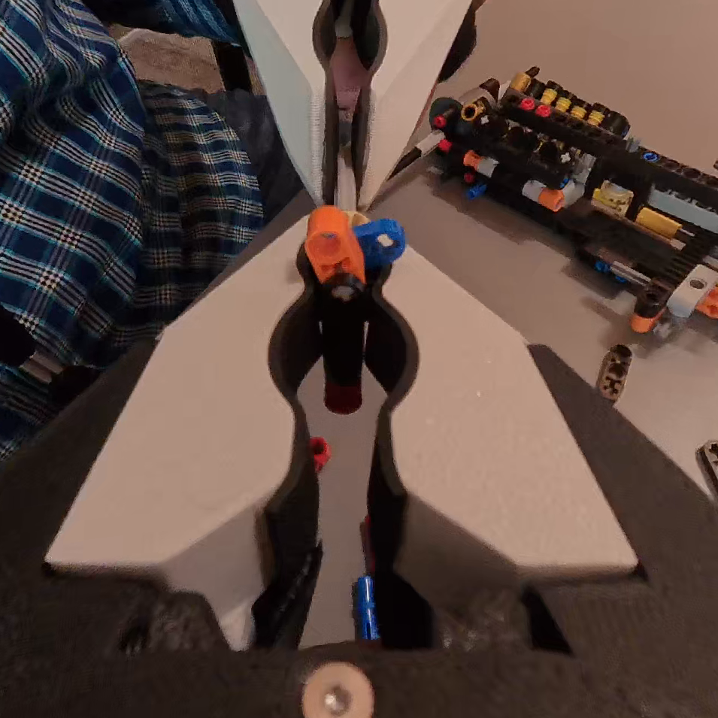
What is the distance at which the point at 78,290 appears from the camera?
23.5 cm

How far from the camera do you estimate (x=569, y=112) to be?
25.7cm

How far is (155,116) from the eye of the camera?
35.4 cm

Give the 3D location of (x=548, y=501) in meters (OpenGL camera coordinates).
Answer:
(0.022, -0.016, -0.074)

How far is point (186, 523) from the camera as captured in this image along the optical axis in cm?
7.0

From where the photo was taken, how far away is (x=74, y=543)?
6.8 centimetres

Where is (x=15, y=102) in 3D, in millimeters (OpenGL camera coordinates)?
(-122, 92, -203)

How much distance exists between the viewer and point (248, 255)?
269mm

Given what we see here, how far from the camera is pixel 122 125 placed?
0.866 feet

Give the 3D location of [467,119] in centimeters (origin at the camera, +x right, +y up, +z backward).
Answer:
(4.8, 10.7, -25.7)

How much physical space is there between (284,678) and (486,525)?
28mm

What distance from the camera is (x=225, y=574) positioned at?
71 mm

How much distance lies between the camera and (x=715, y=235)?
0.228 meters
